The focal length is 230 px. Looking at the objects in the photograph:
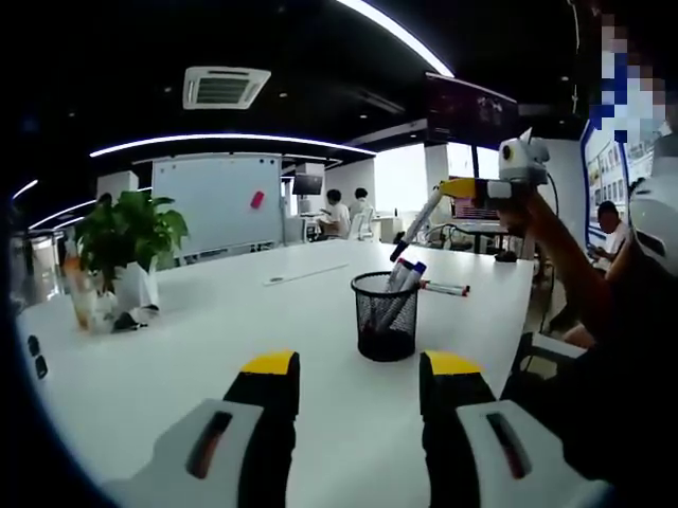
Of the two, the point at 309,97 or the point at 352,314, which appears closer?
the point at 352,314

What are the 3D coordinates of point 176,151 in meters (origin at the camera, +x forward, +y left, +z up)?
(3.206, 3.718, 2.214)

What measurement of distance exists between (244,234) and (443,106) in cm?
136.7

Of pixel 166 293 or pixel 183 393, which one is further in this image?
pixel 166 293

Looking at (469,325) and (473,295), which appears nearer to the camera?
(469,325)

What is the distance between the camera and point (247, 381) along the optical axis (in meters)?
0.075

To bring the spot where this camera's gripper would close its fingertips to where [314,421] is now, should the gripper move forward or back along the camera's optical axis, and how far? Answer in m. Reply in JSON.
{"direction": "forward", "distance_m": 0.050}

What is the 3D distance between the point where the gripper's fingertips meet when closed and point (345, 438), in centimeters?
11.8

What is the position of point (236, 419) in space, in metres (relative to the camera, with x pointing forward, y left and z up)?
(0.050, 0.037, -0.052)

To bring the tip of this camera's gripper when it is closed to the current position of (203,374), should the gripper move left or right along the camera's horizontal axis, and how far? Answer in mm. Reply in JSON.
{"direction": "left", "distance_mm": 200}

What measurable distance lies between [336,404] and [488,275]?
0.569 m

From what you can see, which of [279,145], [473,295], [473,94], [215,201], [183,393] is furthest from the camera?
[279,145]

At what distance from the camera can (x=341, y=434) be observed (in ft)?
0.521

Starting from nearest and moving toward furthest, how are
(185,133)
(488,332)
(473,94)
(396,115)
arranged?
(488,332), (473,94), (185,133), (396,115)

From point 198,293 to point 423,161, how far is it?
5436 mm

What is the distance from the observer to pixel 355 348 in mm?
302

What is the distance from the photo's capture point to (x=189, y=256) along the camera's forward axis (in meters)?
1.102

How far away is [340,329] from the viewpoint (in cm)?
35.8

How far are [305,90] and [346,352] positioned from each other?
341.2cm

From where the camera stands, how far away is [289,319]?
1.313ft

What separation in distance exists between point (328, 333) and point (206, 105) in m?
3.106

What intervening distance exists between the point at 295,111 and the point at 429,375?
4.092 meters

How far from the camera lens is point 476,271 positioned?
0.617 metres

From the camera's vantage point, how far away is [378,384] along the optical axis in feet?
0.744

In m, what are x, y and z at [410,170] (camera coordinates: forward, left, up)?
(5.125, -1.421, 2.129)

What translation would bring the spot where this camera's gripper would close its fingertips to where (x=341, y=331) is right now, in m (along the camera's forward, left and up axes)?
(0.228, 0.016, -0.072)

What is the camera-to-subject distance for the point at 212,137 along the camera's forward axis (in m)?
3.043
